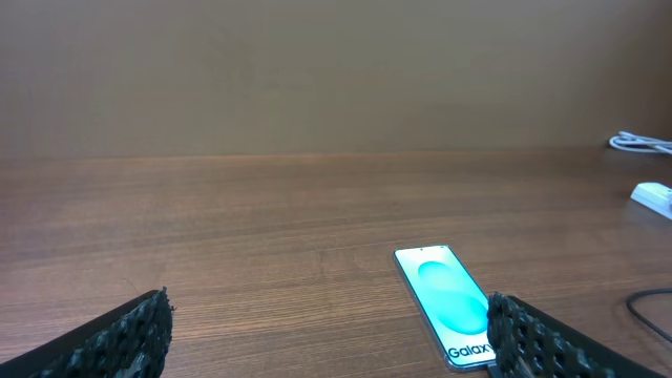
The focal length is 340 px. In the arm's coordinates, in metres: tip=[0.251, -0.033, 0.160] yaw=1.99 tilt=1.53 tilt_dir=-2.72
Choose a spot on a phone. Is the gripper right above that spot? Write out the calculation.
Phone: pixel (452, 298)
Where the gripper would land: below the picture
Gap right in the picture ≈ 0.120 m
Gap up in the picture ≈ 0.170 m
Picture right, in the arm's axes = (cos(yaw), sin(yaw)) = (cos(1.99), sin(1.99)) = (-0.407, 0.913)
Picture up, in the arm's axes = (-sin(yaw), cos(yaw)) = (-0.913, -0.407)
Move = gap right × picture right + gap up × picture up = 0.120 × (-0.407, 0.913) + 0.170 × (-0.913, -0.407) = (-0.204, 0.040) m
New position = tip + move = (0.251, -0.033) + (-0.204, 0.040) = (0.047, 0.007) m
Length of the move = √((-0.204)² + 0.040²) = 0.208 m
Lined up (within 0.02 m)? 0.208 ≥ 0.02, so no
